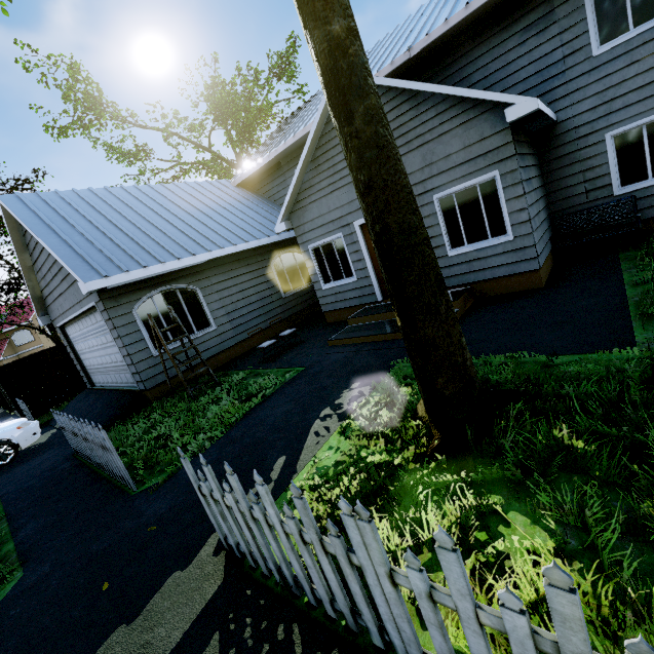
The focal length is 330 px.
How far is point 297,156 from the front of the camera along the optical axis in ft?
41.1

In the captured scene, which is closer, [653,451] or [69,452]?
[653,451]

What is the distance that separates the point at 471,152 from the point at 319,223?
13.9 feet

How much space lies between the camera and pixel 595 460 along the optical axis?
8.04 ft

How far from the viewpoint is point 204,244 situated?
32.5 ft

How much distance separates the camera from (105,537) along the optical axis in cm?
402

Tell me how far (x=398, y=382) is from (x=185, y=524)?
321 cm

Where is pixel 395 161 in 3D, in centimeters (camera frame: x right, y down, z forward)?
(61, -146, 289)

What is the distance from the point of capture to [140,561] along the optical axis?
11.2ft

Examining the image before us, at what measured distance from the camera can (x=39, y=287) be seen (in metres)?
11.3

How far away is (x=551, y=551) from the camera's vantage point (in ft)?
6.60

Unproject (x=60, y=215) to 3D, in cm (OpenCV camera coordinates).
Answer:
(-743, -312, 917)

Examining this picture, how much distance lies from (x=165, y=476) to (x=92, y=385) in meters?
9.86

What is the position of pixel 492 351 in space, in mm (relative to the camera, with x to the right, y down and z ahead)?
(2458, 364, 4874)

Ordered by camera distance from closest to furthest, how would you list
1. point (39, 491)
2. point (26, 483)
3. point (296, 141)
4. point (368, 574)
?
point (368, 574)
point (39, 491)
point (26, 483)
point (296, 141)

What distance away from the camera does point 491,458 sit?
295cm

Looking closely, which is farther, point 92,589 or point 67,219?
point 67,219

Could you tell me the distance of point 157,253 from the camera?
9.02 m

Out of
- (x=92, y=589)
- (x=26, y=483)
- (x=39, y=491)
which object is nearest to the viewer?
(x=92, y=589)

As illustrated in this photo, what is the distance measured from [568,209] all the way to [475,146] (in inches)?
148

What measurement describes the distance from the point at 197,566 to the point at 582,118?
10987 mm

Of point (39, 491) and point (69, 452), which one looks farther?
point (69, 452)

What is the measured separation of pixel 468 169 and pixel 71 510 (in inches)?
362
